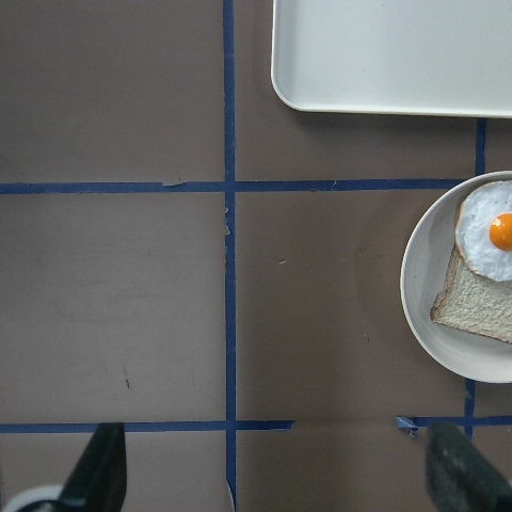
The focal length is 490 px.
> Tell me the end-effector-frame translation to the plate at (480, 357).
22.4 cm to the right / 7.4 cm down / 31.2 cm forward
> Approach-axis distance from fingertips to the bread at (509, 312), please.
30.7 cm
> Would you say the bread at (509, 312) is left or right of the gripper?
right
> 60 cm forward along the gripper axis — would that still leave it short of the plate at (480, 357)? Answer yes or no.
no
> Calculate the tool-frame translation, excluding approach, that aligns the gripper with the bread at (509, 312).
24.6 cm to the right / 2.8 cm down
